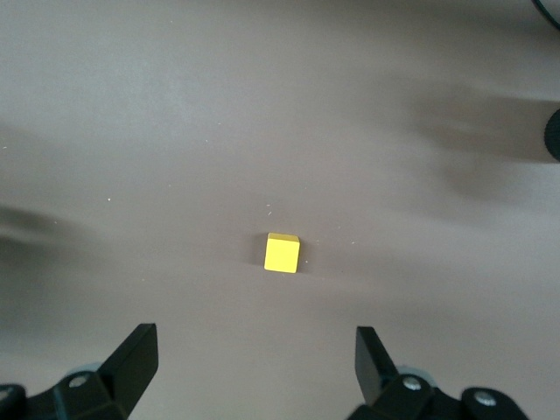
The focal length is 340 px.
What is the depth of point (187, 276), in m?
0.58
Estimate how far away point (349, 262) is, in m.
0.57
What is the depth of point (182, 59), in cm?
53.4
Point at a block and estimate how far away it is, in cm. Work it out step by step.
Position in the image: (282, 252)
Endpoints: (265, 251), (299, 255)
Span in pixels = √((299 − 265)² + (255 − 251)²) = 34 px
True span ≈ 5.3 cm
Distance = focal length × true span ÷ span in pixels = 340 × 5.3 ÷ 34 = 53.0 cm
